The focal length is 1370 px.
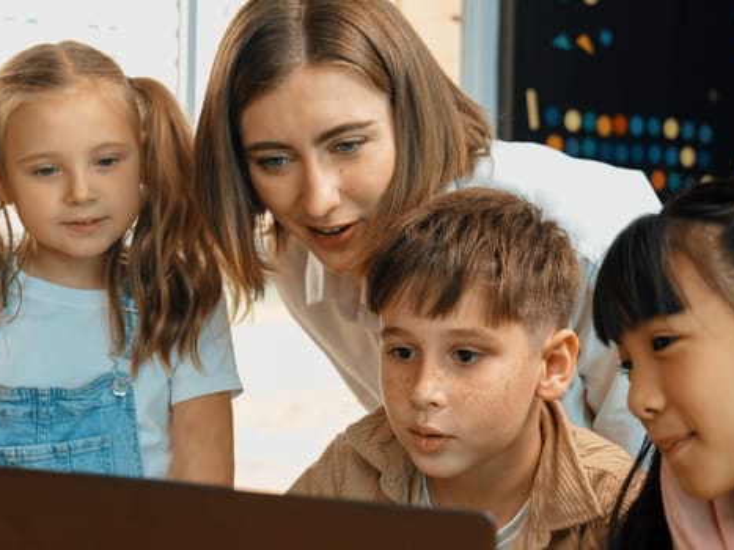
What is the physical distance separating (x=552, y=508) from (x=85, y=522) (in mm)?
733

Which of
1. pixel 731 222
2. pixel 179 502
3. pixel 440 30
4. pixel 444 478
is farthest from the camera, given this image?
pixel 440 30

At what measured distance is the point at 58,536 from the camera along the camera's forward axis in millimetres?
765

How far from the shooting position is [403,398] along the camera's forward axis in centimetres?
140

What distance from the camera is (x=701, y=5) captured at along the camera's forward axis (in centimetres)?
375

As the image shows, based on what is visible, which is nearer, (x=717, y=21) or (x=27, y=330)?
(x=27, y=330)

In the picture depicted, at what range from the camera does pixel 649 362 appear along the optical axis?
119 cm

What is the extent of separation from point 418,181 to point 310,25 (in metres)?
0.23

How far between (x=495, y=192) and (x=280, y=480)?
6.80ft

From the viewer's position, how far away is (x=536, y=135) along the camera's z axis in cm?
347

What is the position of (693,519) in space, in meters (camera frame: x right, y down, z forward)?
(0.30, 0.22, 1.25)

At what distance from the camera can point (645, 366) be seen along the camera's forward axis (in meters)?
1.20

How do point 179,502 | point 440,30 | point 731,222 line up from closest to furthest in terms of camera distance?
point 179,502
point 731,222
point 440,30

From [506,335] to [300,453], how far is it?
2264 millimetres

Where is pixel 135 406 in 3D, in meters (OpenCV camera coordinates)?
(-0.29, 0.16, 1.72)

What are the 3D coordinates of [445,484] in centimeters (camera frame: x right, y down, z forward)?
(9, 23, 150)

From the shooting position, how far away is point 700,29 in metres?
3.75

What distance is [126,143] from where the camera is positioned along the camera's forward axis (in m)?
1.71

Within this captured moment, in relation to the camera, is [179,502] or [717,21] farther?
[717,21]

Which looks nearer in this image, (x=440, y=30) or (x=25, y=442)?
(x=25, y=442)

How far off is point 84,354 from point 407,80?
0.54 meters

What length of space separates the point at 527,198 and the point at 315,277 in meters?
0.36

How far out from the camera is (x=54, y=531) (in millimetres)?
765
